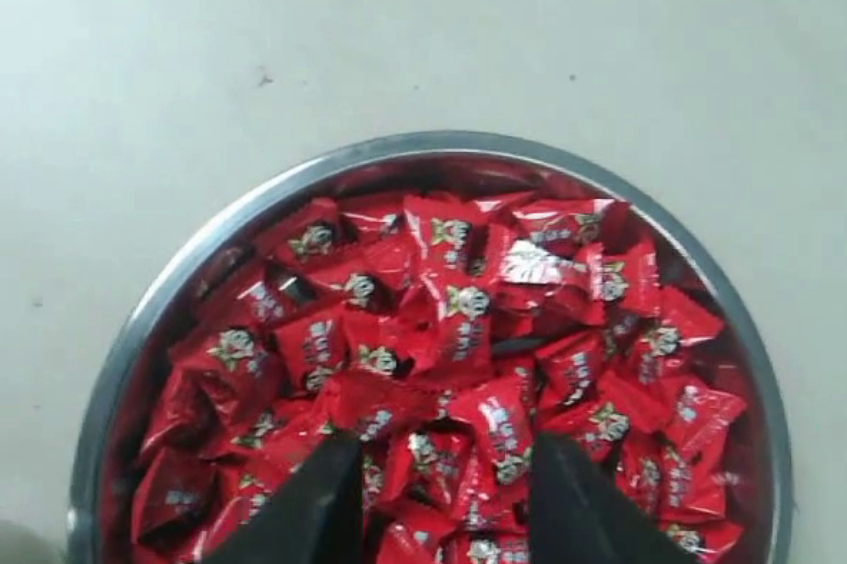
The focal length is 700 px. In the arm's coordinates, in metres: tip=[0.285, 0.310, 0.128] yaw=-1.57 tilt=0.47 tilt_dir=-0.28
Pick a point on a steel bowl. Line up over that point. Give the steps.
Steel bowl: pixel (478, 163)
Spot straight below the gripper: (397, 427)
Gap right in the picture: about 0.028 m
Gap up in the picture: about 0.091 m
Picture right, in the arm's axes = (cos(yaw), sin(yaw)) = (cos(-1.57), sin(-1.57)) = (0.001, -1.000)
Picture up, in the arm's axes = (-sin(yaw), cos(yaw)) = (1.000, 0.001)
Move = gap right * picture right + gap up * picture up = 0.028 * (0.001, -1.000) + 0.091 * (1.000, 0.001) = (0.091, -0.028) m
New position = tip + move = (0.285, 0.310) + (0.091, -0.028) = (0.376, 0.282) m
Distance to move = sqrt(0.091^2 + (-0.028)^2) = 0.095 m
Lined up before the move (within 0.02 m)? 0.095 >= 0.02, so no
